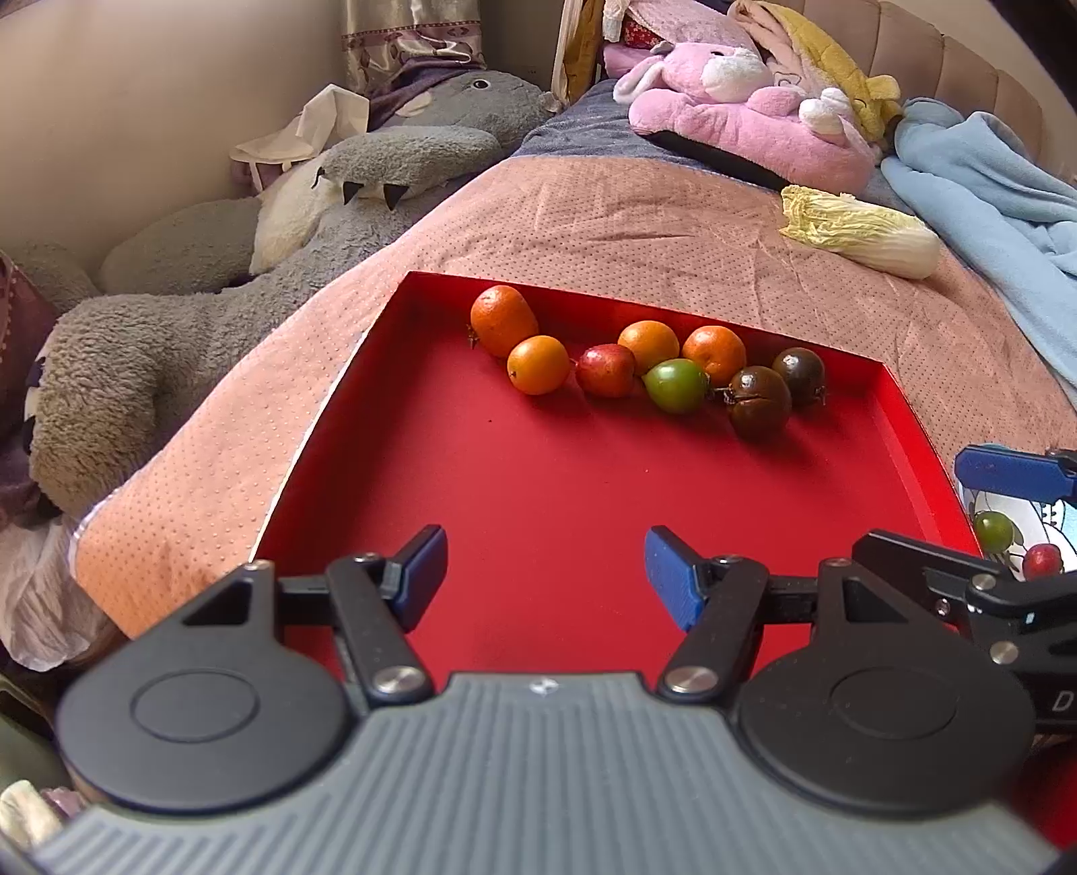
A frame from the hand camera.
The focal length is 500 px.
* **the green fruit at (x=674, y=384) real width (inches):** 1.3
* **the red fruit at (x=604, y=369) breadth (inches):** 1.2
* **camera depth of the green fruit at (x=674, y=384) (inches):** 10.2
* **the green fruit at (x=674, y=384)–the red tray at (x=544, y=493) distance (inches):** 3.6
